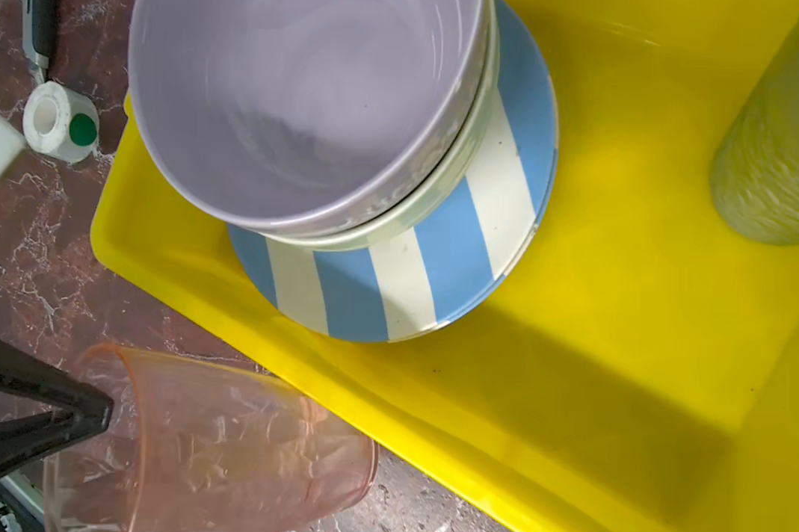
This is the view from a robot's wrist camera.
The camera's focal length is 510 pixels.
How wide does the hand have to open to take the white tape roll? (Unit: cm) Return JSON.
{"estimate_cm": 6.0}
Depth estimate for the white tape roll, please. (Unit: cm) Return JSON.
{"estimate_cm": 40.2}
